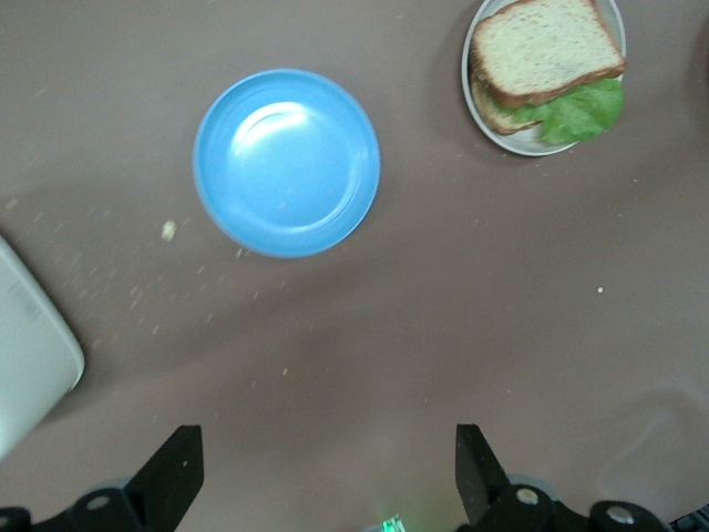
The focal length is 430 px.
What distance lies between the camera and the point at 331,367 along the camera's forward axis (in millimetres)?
574

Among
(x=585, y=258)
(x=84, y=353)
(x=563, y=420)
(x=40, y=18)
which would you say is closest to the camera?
(x=40, y=18)

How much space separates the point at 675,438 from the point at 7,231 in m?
1.003

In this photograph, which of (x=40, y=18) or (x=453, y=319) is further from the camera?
(x=453, y=319)

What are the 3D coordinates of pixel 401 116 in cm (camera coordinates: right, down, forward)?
(5.0, -17.9, 50.0)

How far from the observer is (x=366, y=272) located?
54.5 centimetres

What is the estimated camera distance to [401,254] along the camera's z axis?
0.546m

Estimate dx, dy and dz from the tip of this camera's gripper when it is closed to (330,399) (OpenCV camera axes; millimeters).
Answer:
(-28, 114, 423)

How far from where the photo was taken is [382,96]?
49.0 centimetres

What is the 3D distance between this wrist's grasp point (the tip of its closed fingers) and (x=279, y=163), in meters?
0.374

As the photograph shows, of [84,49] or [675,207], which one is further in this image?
[675,207]

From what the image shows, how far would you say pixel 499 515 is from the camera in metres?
0.096

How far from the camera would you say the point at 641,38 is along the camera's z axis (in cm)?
52.1

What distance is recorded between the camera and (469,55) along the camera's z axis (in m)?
0.483

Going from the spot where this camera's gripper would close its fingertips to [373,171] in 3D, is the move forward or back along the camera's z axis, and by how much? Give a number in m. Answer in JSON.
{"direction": "forward", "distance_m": 0.327}

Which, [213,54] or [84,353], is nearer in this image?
[213,54]

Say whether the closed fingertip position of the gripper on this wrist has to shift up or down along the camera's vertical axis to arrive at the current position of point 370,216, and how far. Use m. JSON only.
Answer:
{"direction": "up", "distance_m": 0.128}

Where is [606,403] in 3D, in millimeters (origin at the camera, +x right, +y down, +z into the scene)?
(392, 210, 672)

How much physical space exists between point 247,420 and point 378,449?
194mm

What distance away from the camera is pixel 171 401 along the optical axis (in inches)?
21.62

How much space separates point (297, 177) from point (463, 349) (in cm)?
32.6

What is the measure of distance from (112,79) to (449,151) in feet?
1.235

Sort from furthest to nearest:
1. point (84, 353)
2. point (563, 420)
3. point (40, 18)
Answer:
point (563, 420)
point (84, 353)
point (40, 18)

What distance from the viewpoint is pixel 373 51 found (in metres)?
0.475

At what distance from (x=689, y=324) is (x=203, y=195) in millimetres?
721

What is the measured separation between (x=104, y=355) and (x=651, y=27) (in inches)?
30.56

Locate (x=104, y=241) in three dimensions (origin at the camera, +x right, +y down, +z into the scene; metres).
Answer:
(-0.286, -0.033, 0.480)
